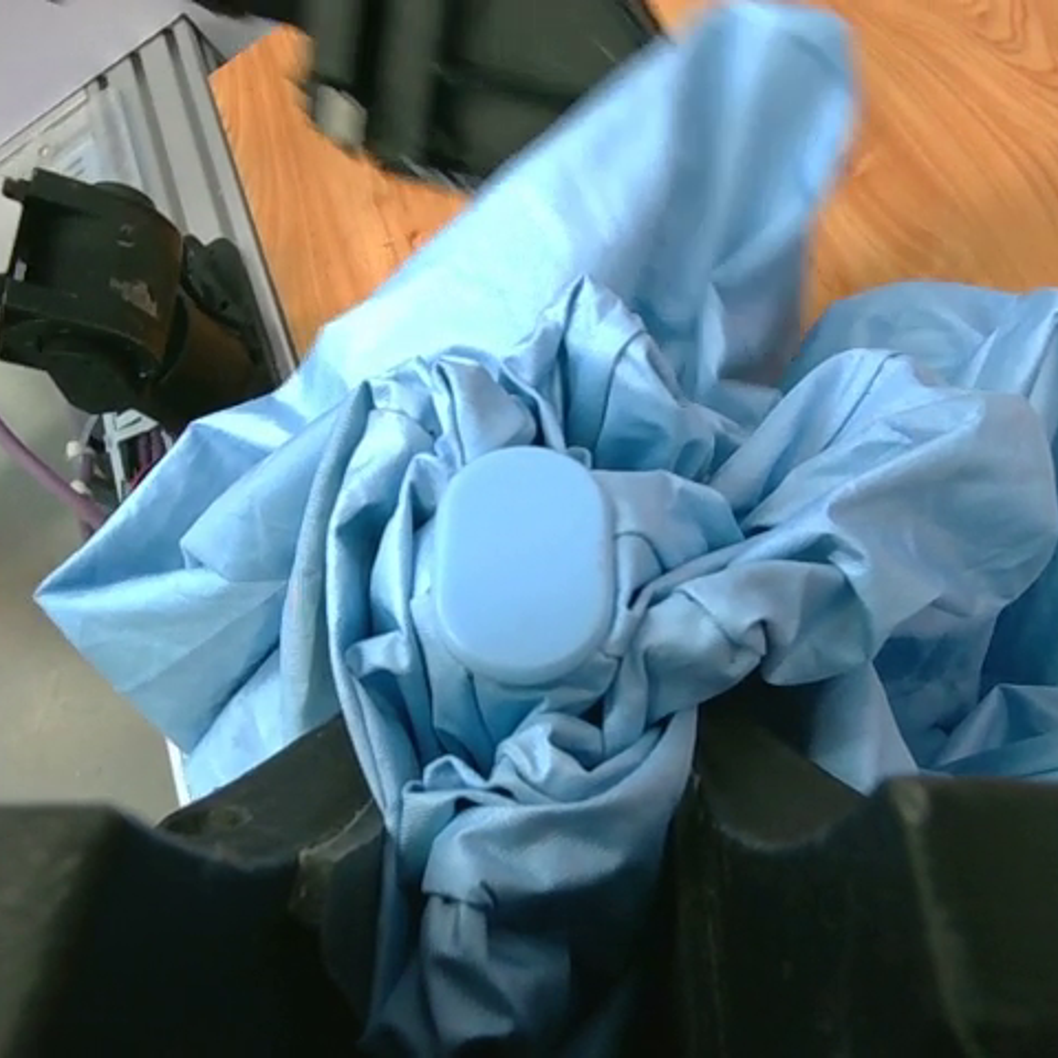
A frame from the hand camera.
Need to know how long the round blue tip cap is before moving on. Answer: 25 millimeters
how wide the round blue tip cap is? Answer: 18 millimeters
